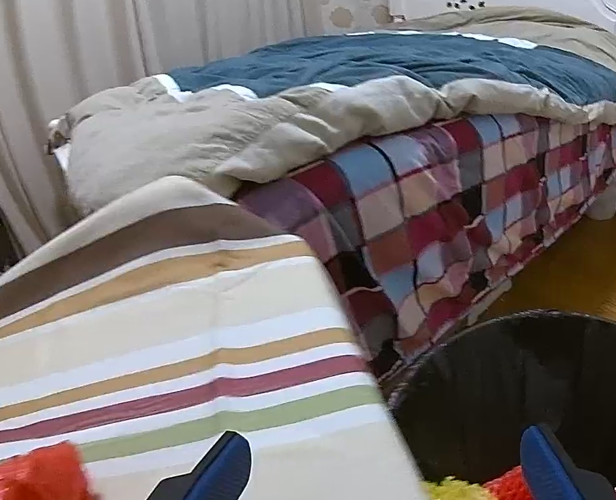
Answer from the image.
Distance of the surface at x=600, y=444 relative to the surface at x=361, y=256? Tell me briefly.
Estimated: 0.335 metres.
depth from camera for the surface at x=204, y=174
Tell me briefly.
I'd say 0.373 metres.
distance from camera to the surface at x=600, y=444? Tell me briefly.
I'd say 0.255 metres.
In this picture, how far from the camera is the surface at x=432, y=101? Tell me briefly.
Close to 0.524 metres.
